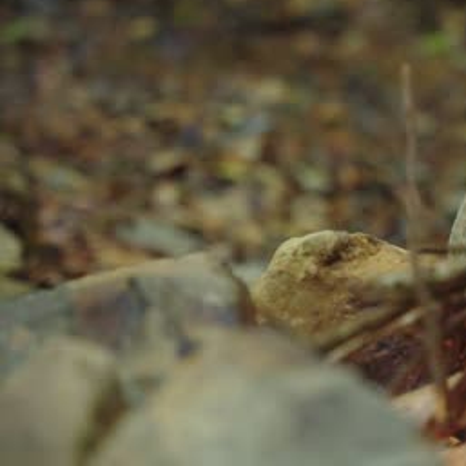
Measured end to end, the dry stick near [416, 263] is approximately 26 cm.
